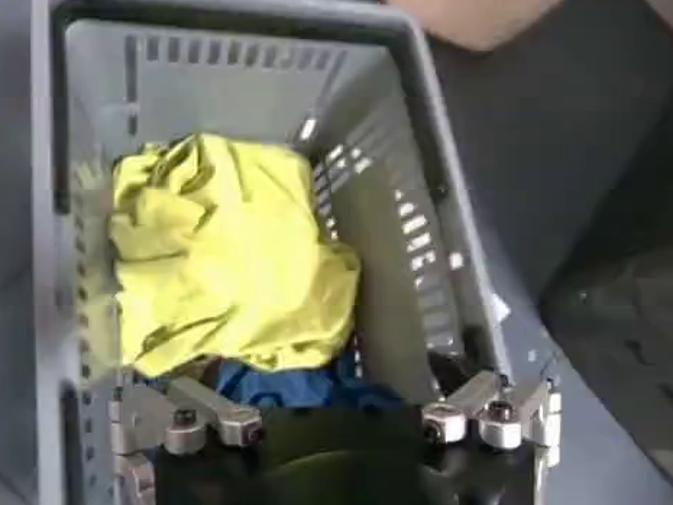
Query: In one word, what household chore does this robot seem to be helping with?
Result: Laundry
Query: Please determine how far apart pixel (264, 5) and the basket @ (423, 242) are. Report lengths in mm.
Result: 227 millimetres
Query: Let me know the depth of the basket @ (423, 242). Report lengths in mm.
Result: 406 millimetres
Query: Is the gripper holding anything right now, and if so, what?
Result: Nothing visible between its fingers
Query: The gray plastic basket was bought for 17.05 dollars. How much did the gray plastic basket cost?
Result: The gray plastic basket cost 17.05 dollars.
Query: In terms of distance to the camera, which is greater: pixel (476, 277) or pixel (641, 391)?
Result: pixel (641, 391)
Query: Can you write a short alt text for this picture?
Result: A robot gripper reaches over a gray plastic basket containing yellow and blue fabric.
